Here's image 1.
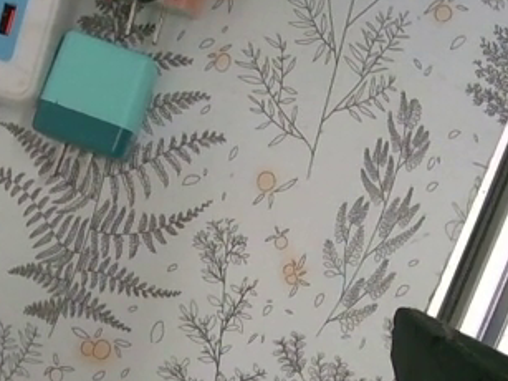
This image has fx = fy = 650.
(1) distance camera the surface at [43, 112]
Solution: About 0.263 meters.
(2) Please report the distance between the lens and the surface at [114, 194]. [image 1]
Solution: About 0.290 meters.
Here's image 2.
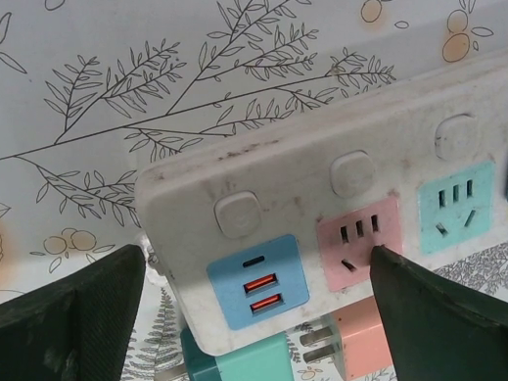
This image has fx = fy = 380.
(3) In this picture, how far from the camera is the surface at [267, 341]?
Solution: About 0.162 meters.
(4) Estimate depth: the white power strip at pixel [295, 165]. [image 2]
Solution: About 0.128 meters.
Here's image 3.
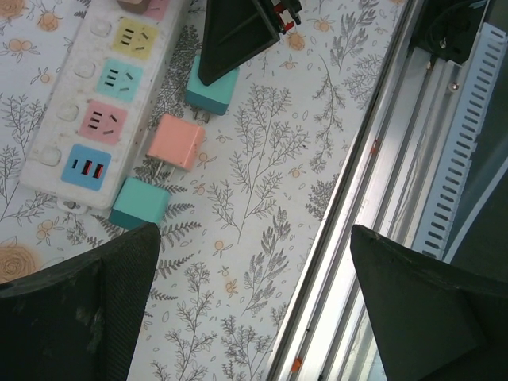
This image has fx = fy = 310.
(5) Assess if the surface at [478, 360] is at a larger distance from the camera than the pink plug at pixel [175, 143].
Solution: Nope.
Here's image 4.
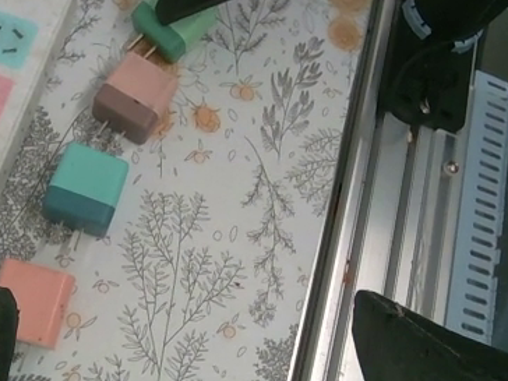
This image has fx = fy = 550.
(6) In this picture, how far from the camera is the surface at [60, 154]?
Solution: About 0.342 meters.
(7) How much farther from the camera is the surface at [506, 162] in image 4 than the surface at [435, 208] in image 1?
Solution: 0.165 meters.
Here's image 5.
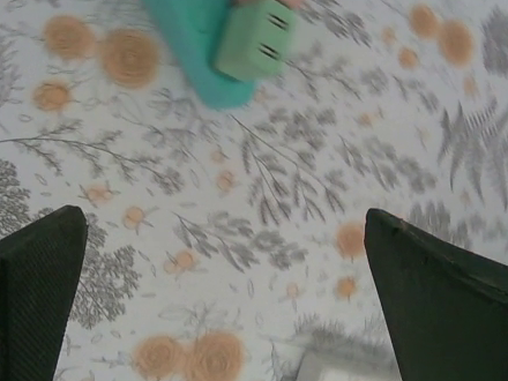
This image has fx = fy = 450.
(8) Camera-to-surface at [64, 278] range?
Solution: About 0.128 meters.
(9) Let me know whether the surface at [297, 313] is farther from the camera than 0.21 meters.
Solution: Yep.
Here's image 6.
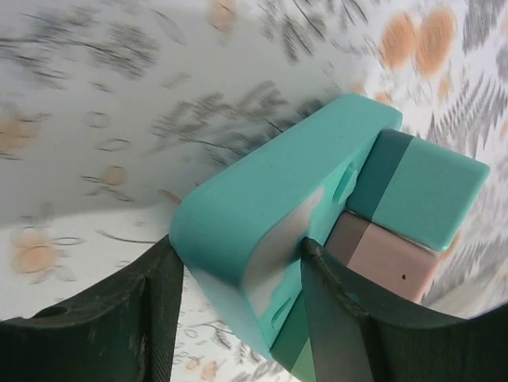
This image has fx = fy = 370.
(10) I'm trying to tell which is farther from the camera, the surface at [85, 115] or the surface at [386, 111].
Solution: The surface at [386, 111].
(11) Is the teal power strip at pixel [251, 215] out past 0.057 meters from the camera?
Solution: Yep.
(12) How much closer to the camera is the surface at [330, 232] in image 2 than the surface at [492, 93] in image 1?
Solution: 0.160 meters.
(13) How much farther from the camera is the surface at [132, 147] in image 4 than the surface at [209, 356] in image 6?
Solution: 0.139 meters.
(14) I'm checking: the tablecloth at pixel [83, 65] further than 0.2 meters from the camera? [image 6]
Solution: Nope.
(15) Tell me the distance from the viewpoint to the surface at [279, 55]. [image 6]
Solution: About 0.166 meters.
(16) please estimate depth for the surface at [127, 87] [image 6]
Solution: About 0.130 meters.
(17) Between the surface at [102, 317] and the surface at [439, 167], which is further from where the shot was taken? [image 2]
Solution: The surface at [439, 167].
